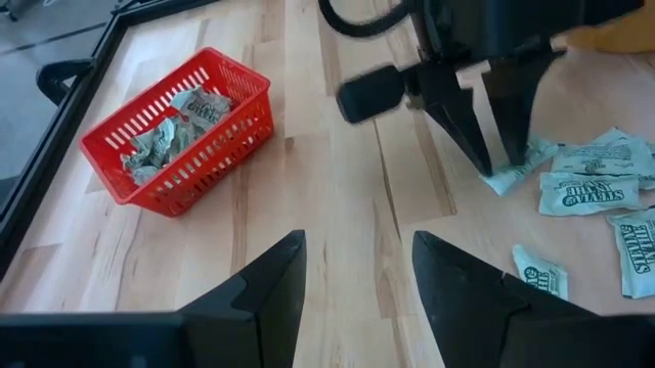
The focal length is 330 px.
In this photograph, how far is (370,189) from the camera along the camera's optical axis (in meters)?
0.264

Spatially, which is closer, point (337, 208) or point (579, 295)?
point (579, 295)

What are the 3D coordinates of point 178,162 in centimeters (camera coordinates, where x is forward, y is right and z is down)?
(25.3, -11.6, -1.9)

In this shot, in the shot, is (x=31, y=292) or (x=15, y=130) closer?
(x=31, y=292)

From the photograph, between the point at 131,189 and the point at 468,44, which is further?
the point at 131,189

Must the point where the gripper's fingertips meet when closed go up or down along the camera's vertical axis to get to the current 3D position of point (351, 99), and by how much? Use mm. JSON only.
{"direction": "up", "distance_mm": 72}

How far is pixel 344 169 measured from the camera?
0.924 feet

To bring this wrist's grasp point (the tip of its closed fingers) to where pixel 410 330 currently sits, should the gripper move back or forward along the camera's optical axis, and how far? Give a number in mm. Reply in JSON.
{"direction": "forward", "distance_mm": 93}

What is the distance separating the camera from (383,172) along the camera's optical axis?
27.1 cm

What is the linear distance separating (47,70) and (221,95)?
269 millimetres

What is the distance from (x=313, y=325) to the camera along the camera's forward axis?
8.58 inches

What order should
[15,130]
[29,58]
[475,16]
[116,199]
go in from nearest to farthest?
[475,16]
[116,199]
[15,130]
[29,58]

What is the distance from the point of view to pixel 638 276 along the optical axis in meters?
0.186

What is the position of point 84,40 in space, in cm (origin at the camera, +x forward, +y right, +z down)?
(250.2, -187.9, -112.2)

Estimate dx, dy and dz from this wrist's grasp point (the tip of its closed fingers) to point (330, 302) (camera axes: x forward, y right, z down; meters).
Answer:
(0.114, -0.010, 0.059)

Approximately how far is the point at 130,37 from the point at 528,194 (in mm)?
581

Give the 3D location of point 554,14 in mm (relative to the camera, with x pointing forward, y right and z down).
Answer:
(152, 104, -80)

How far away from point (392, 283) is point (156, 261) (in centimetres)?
19.4

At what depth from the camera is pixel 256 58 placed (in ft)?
1.314

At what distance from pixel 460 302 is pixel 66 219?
0.384m

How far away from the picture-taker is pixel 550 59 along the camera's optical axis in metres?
0.199

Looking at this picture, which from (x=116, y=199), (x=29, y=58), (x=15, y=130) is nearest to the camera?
(x=116, y=199)

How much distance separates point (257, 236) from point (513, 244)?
18.5 cm

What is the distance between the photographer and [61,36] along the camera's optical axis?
8.598 ft

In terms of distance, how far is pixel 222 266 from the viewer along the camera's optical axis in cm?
25.7

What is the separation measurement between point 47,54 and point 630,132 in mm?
3418

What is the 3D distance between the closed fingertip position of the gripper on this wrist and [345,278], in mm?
129
